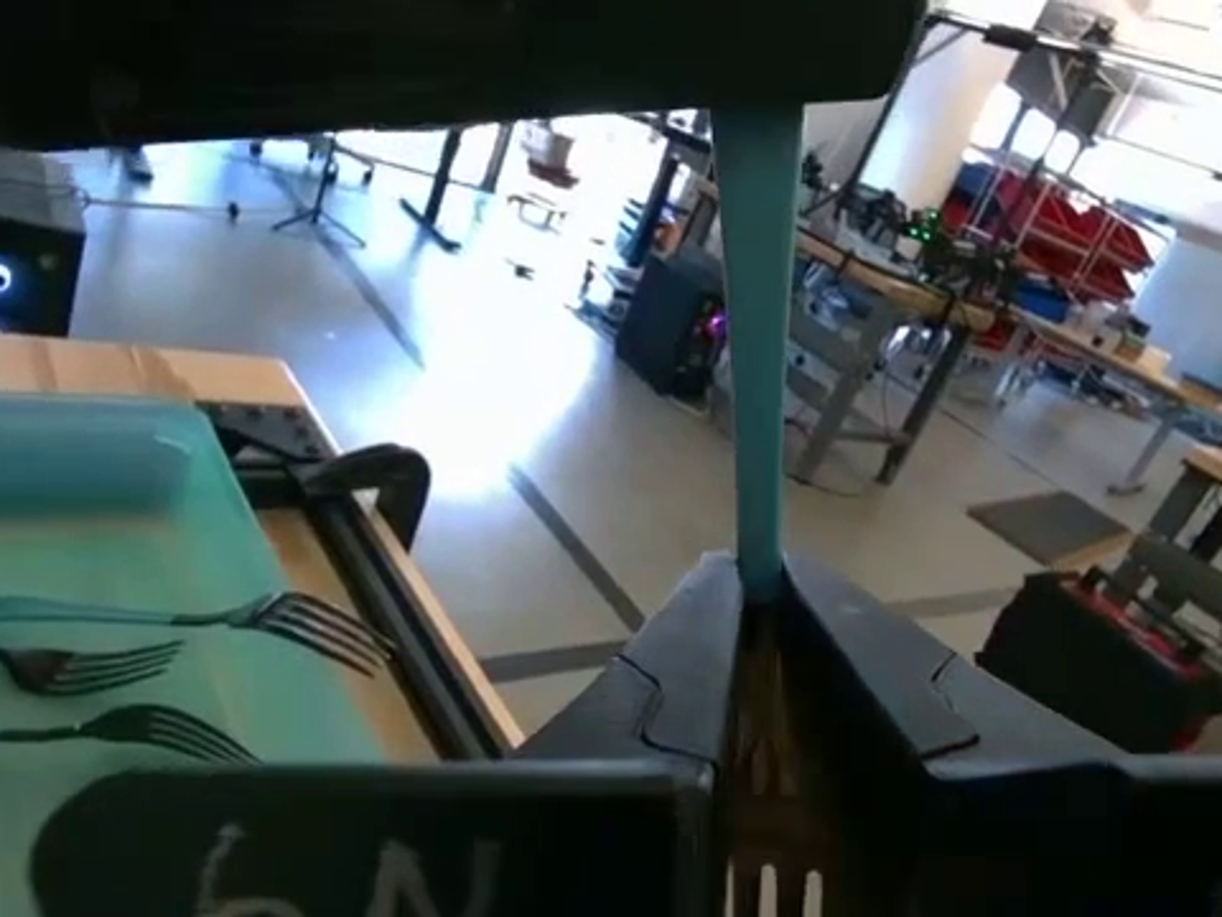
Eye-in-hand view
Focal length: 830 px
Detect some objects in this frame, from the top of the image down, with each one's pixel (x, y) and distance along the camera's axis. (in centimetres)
- blue box: [1037, 299], 483.4 cm
- black computer tower: [673, 329], 355.1 cm
- black clamp: [281, 457], 45.3 cm
- dark floor mat: [1060, 531], 393.6 cm

